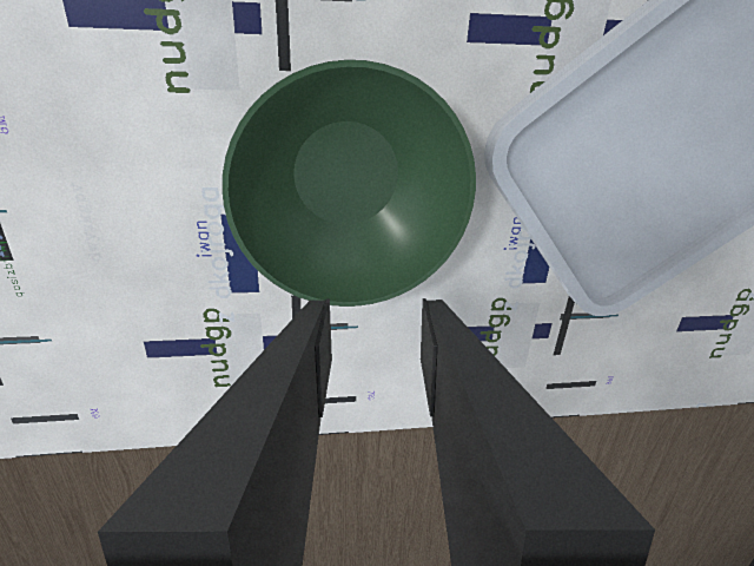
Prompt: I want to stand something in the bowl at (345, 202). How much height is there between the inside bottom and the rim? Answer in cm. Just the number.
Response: 3

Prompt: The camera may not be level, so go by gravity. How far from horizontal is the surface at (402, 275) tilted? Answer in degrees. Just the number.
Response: 65

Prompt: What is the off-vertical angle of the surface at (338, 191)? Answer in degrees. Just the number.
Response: 90

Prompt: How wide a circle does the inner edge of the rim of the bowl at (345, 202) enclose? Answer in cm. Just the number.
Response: 9

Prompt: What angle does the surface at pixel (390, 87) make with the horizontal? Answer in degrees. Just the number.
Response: 57

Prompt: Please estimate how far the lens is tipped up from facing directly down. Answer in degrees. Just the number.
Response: 30

